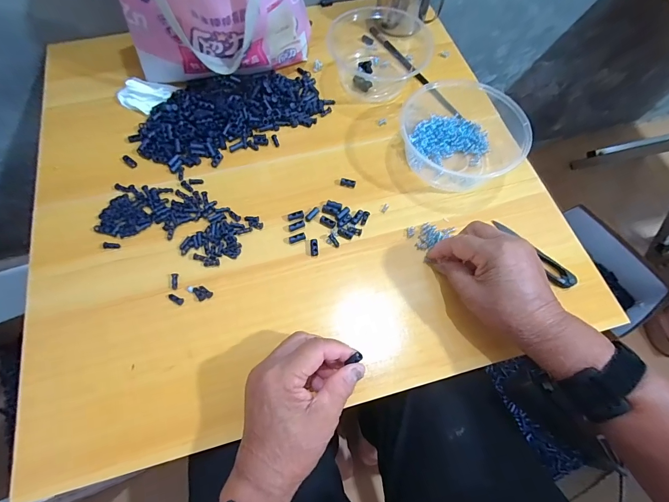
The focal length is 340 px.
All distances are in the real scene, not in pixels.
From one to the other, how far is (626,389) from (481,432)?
0.134 metres

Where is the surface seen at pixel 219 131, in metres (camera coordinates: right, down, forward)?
(-0.148, -0.152, 0.432)

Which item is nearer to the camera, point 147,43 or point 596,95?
point 147,43

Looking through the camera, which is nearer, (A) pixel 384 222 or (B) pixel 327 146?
(A) pixel 384 222

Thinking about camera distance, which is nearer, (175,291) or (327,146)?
(175,291)

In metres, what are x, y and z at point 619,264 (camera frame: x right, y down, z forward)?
(0.718, 0.035, 0.864)

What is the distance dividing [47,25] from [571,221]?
1148 millimetres

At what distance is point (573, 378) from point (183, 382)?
33.3 centimetres

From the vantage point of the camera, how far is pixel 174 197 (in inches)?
15.61

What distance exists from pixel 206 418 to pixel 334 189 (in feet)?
0.914

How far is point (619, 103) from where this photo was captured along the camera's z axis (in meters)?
1.002

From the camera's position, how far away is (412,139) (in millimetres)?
435

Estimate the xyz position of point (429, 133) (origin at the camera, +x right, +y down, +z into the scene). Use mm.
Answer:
(119, -148, 433)

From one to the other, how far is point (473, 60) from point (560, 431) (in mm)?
709

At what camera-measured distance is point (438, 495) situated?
32.1 cm

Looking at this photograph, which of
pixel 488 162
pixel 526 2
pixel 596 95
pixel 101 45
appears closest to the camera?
pixel 488 162

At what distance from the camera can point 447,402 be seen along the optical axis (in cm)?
34.8

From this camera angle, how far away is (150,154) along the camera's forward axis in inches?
16.49

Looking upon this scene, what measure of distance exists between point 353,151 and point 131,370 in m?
0.348

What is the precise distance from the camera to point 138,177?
0.410 m

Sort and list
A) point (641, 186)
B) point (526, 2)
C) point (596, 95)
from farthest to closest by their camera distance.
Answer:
1. point (641, 186)
2. point (596, 95)
3. point (526, 2)

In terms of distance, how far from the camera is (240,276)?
360 mm

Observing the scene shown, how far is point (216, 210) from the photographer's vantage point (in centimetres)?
39.1
